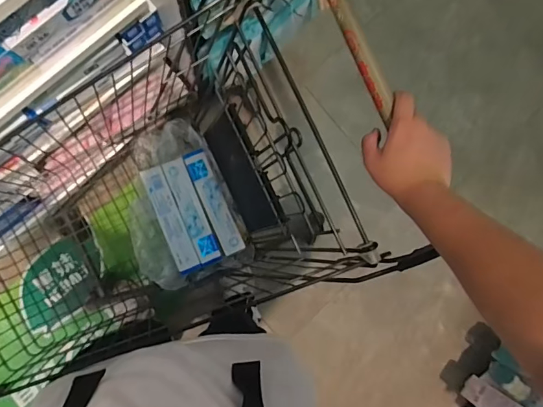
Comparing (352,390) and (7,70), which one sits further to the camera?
(352,390)

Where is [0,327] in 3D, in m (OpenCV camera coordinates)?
(-0.504, 0.231, 0.810)

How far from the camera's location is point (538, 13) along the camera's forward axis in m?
1.43

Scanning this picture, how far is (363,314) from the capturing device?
1444 mm

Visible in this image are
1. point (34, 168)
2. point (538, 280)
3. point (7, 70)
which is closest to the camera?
point (538, 280)

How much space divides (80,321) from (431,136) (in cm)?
80.0

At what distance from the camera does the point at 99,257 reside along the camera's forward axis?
1.29 m

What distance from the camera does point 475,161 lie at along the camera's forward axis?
5.151 ft

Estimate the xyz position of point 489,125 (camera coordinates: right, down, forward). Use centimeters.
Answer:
(76.2, -27.3, 152.1)

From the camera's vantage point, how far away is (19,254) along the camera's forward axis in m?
0.91

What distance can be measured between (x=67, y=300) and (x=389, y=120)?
79.9 cm

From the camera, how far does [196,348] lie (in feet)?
1.88

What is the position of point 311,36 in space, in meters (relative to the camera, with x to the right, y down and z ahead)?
(0.124, -0.512, 1.337)

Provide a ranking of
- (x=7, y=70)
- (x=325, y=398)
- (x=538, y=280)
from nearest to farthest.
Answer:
(x=538, y=280) < (x=7, y=70) < (x=325, y=398)

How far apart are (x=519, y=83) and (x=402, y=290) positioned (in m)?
0.81

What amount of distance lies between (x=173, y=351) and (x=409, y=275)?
1057 millimetres

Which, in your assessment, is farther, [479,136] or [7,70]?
[479,136]

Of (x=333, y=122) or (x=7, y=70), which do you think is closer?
(x=7, y=70)

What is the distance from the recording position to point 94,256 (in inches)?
50.39

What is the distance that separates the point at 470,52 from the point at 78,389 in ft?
5.00

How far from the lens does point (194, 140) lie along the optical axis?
0.96 meters

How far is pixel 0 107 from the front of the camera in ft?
2.42

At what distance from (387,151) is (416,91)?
3.614 feet
